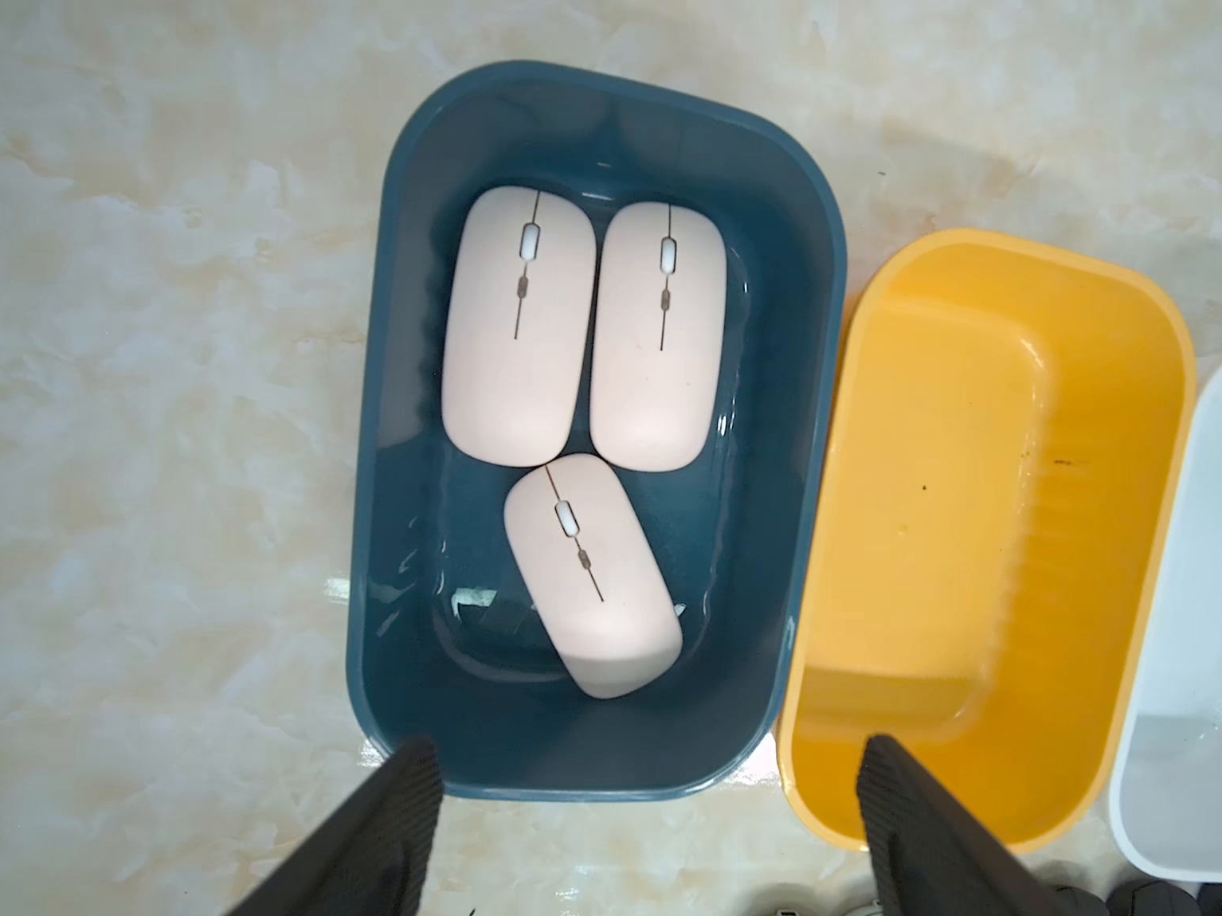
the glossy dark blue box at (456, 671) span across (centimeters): 16.3
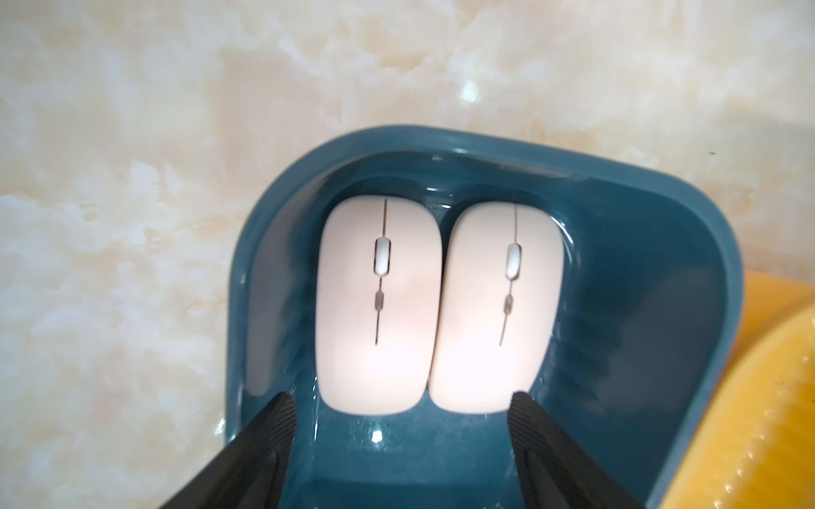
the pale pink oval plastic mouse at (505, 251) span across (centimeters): 5.6
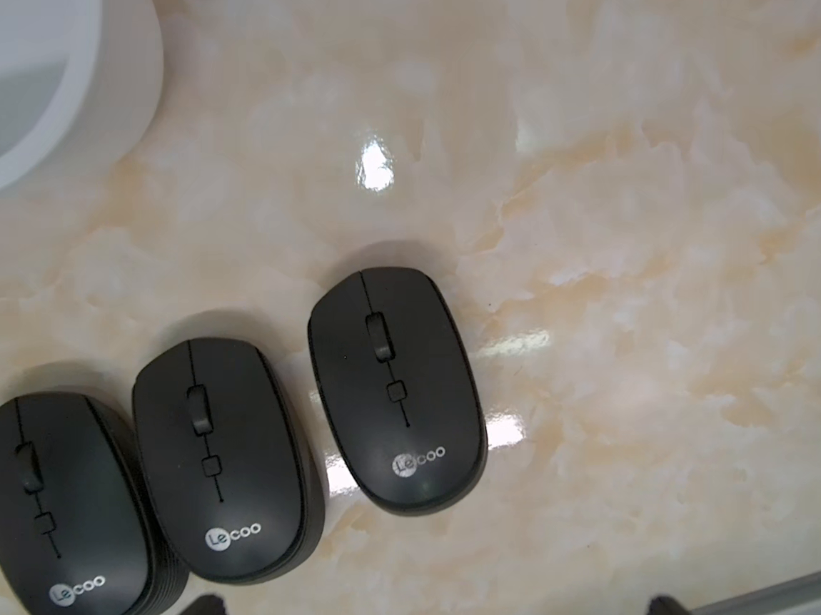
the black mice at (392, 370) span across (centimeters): 5.6
